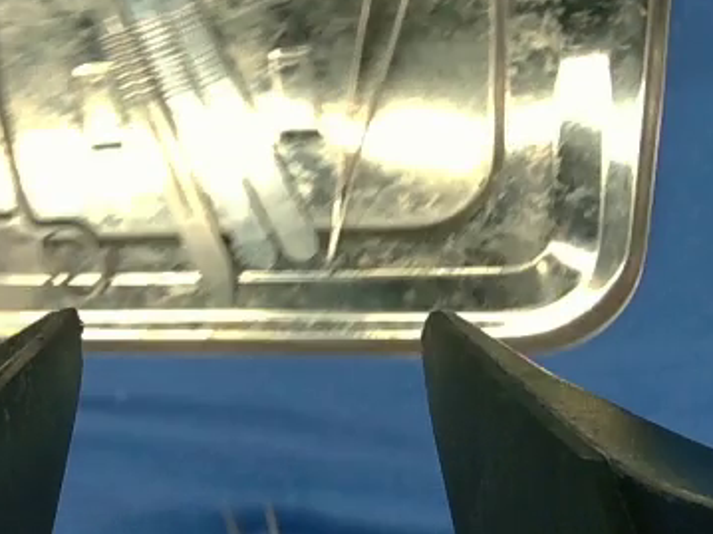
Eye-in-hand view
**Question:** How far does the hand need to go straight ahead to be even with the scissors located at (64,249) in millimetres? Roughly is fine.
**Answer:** 80

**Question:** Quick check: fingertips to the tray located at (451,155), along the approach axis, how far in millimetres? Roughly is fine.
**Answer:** 76

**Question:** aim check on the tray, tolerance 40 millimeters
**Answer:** no

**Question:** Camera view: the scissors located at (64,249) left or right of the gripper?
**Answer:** left

